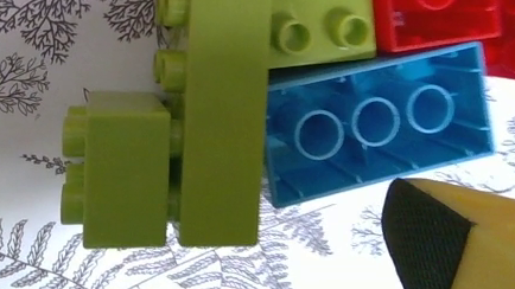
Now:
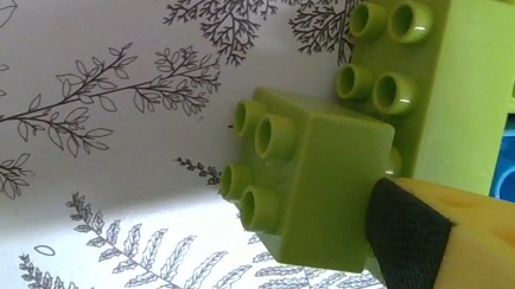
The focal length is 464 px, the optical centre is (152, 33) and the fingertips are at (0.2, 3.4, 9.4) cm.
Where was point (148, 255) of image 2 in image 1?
[13, 246]
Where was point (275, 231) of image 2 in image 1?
[82, 221]
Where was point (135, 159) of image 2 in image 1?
out of view
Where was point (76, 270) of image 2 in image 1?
out of view
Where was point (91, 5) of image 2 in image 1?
out of view
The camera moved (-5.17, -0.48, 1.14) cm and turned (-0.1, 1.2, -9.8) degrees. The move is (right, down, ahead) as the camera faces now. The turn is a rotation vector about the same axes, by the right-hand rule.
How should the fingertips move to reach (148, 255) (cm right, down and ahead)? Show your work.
In image 1: (13, 246)
Lens distortion: small
Without the rotation = (13, 246) rotated by (0.1, -1.2, 9.8) degrees = (-32, 219)
Shift in x = -32 - 148 = -180 px
Pixels from centre = -32 - 152 = -184 px
Depth = (focal length * move right - pixels from centre * move ahead) / shift = (464 * (-5.17) - (-184) * 1.14) / (-180) = (-2398.88 - (-209.76)) / (-180) = -2189.12 / (-180) = 12.2 cm
Right of the camera = (x - centre x) * depth / focal length = (148 - 152) * 12.2 / 464 = -0.1 cm
Down from the camera = (y - centre y) * depth / focal length = (255 - 33) * 12.2 / 464 = 5.8 cm
From the fingertips = (right, down, depth) - fingertips = (-0.1, 5.8, 12.2) - (0.2, 3.4, 9.4) = (-0.3, 2.4, 2.8) cm
Is that point where the fingertips would close? no
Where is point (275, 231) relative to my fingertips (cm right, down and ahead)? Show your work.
In image 1: (82, 221)
Lens distortion: small
Without the rotation = (82, 221) rotated by (0.1, -1.2, 9.8) degrees = (41, 205)
Shift in x = 41 - 275 = -234 px
Pixels from centre = 41 - 152 = -111 px
Depth = (focal length * move right - pixels from centre * move ahead) / shift = (464 * (-5.17) - (-111) * 1.14) / (-234) = (-2398.88 - (-126.54)) / (-234) = -2272.34 / (-234) = 9.7 cm
Right of the camera = (x - centre x) * depth / focal length = (275 - 152) * 9.7 / 464 = 2.6 cm
Down from the camera = (y - centre y) * depth / focal length = (231 - 33) * 9.7 / 464 = 4.1 cm
From the fingertips = (right, down, depth) - fingertips = (2.6, 4.1, 9.7) - (0.2, 3.4, 9.4) = (2.4, 0.7, 0.3) cm
Is that point where the fingertips would close? maybe
